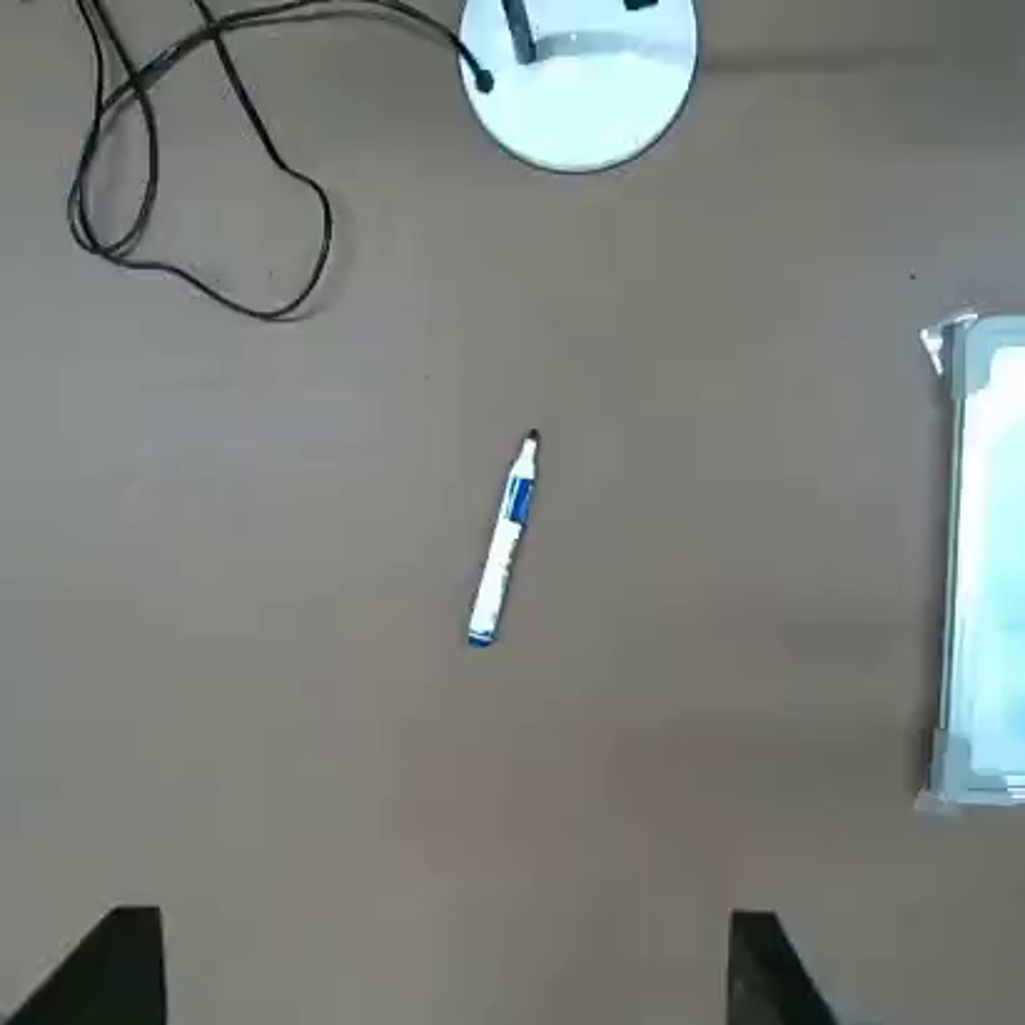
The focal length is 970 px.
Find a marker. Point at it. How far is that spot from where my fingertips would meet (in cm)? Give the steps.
Where the fingertips would meet: pixel (451, 926), depth ~ 15.6 cm
Marker: pixel (524, 472), depth ~ 59.1 cm
Ahead = object depth - fingertip depth = 59.1 - 15.6 = 43.5 cm
Right of the fingertips ~ 2.2 cm
Down from the fingertips ~ -13.6 cm
Distance = sqrt(ahead**2 + right**2 + down**2) = sqrt(43.5**2 + 2.2**2 + (-13.6)**2) = 45.6 cm
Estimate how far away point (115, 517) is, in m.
0.614
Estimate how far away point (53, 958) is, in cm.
64.7
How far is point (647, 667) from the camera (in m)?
0.610
